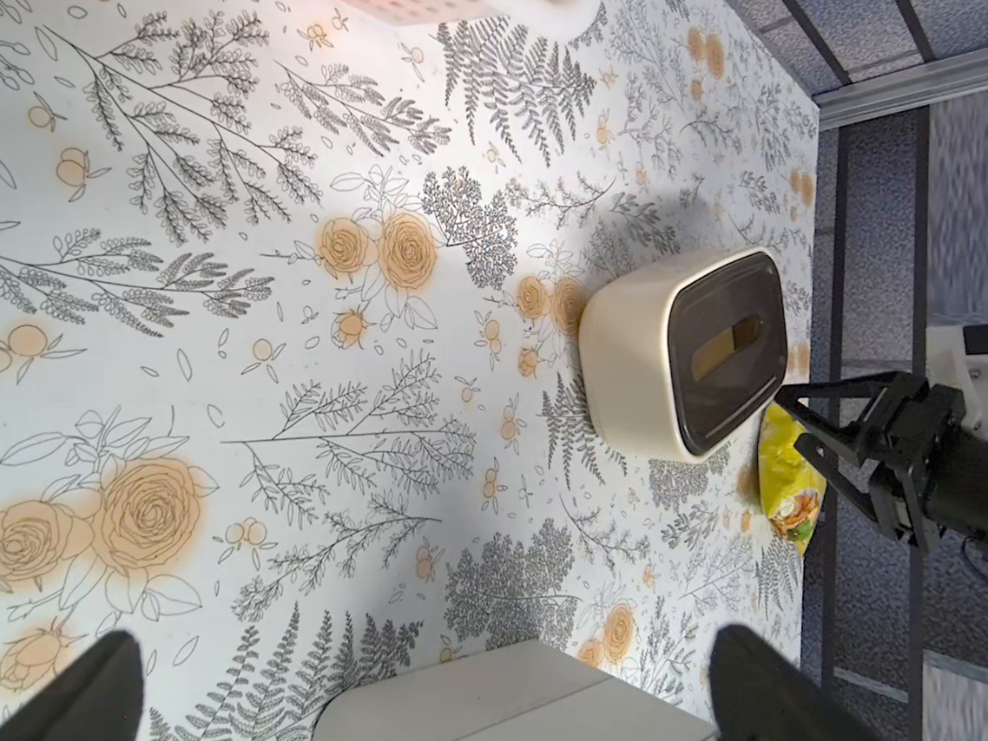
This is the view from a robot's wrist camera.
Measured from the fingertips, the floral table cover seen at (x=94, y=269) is 7.5 inches away.
